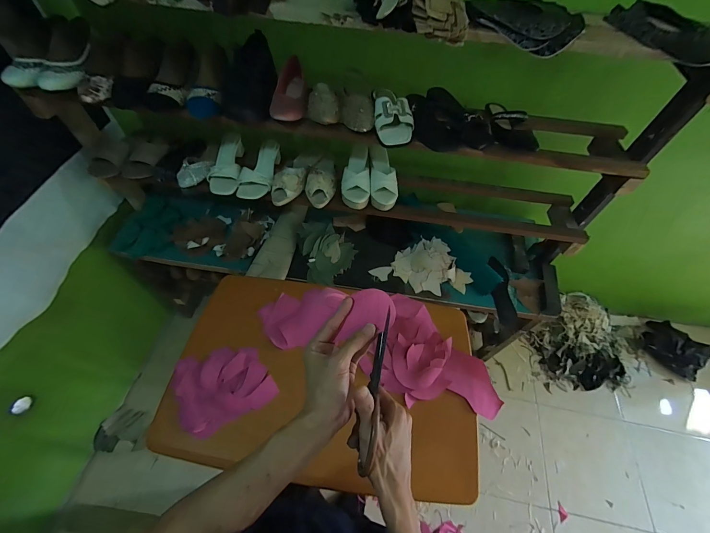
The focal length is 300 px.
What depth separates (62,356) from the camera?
0.99 m

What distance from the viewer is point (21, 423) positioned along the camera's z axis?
93.7 centimetres

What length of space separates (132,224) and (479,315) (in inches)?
51.58

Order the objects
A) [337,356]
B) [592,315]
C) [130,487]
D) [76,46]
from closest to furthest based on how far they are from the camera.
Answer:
[337,356]
[76,46]
[130,487]
[592,315]

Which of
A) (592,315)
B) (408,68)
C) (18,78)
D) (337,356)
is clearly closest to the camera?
(337,356)

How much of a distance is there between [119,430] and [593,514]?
190.2 cm

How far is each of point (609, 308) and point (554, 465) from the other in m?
0.89

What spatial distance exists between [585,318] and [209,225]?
1777 millimetres

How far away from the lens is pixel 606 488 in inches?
46.71

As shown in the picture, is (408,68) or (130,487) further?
(130,487)

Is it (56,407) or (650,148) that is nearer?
(650,148)

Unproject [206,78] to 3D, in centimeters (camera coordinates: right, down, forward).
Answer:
(-32.9, -41.4, 67.1)

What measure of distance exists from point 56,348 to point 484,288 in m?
1.39

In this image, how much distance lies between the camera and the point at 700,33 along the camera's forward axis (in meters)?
0.55

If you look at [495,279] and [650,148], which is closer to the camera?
[650,148]

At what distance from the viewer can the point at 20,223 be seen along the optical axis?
80.0cm

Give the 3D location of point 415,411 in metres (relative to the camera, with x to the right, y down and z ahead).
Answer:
(0.145, 0.347, 0.728)

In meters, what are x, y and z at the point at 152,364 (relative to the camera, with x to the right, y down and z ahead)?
(-0.940, 0.454, 1.413)

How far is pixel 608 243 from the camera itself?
1476 millimetres

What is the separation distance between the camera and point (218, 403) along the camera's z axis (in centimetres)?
69.6

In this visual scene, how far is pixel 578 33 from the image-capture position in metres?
0.53

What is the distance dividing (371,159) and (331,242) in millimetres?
300

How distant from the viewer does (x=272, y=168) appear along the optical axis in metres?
0.90
